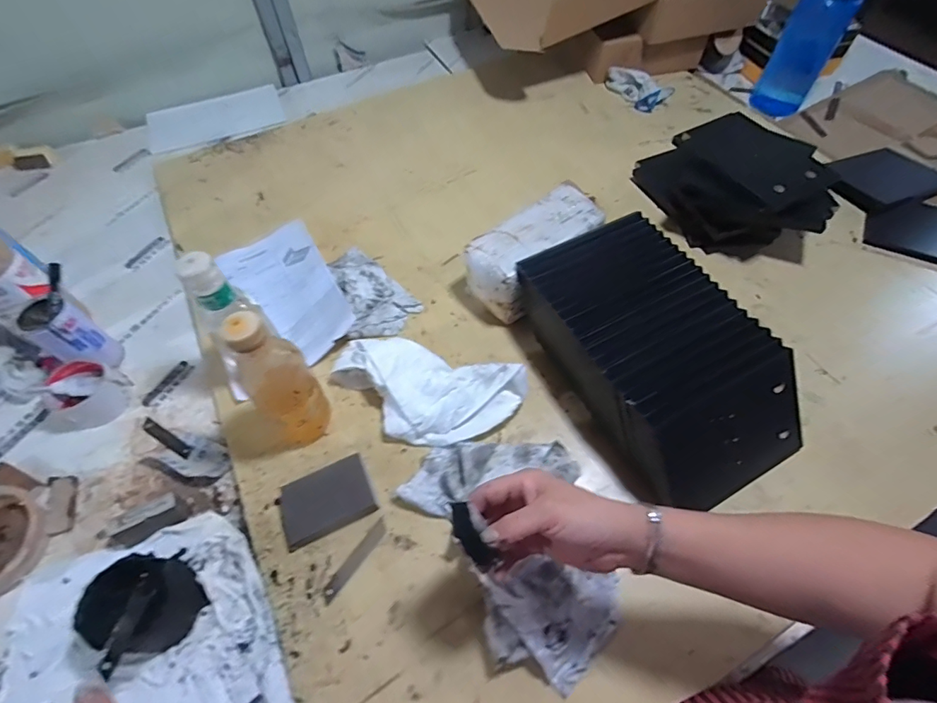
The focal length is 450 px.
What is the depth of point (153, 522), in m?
0.52
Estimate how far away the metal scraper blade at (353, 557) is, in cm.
51.7
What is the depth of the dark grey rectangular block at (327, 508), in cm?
54.4
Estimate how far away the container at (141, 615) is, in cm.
47.1
